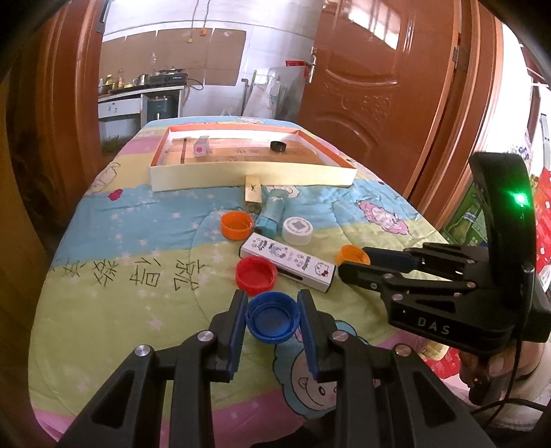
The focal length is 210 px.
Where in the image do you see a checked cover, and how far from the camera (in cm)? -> Not in view.
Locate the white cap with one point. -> (297, 230)
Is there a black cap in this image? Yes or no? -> Yes.
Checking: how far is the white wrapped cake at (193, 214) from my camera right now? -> No white wrapped cake in this image.
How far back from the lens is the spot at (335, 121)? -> 84.0 cm.
